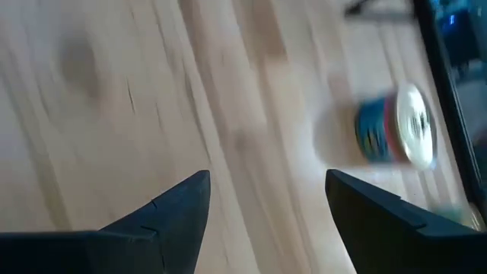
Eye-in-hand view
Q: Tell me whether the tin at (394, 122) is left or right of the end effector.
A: Right, as far as I can tell.
